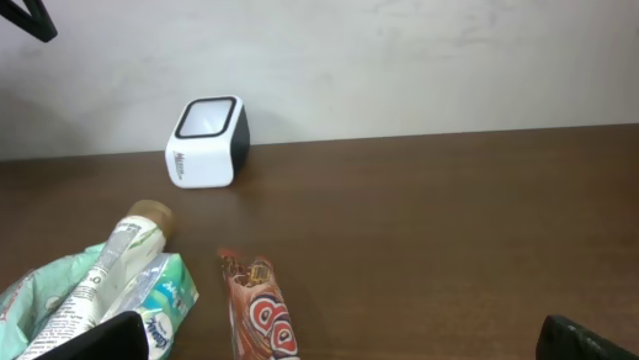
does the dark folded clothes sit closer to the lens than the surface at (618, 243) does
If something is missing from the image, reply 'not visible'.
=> not visible
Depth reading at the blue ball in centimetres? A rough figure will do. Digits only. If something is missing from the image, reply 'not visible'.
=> not visible
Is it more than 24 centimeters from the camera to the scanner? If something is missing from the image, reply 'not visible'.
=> yes
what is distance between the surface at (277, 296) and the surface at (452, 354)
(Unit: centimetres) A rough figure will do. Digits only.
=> 13
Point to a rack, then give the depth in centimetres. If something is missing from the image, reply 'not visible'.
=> not visible
